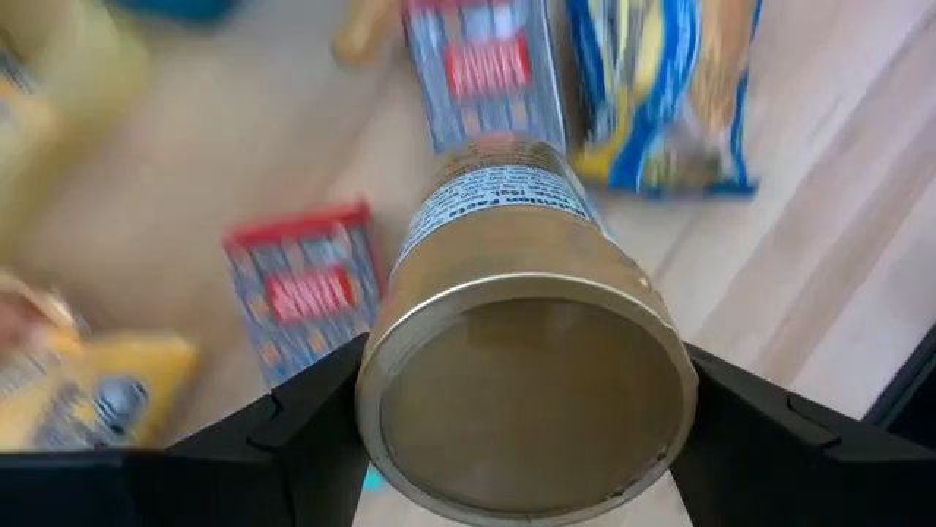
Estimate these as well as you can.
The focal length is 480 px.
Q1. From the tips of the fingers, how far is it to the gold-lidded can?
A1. ~3.2 centimeters

